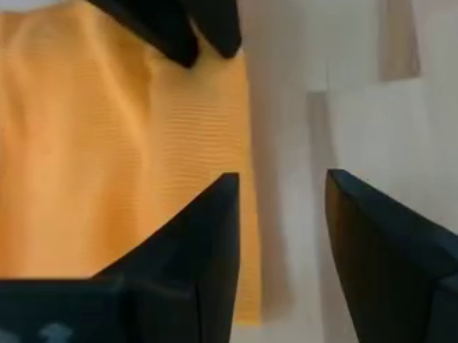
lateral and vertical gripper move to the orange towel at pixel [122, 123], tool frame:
6.5 cm left, then 2.1 cm down
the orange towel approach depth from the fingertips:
10.0 cm
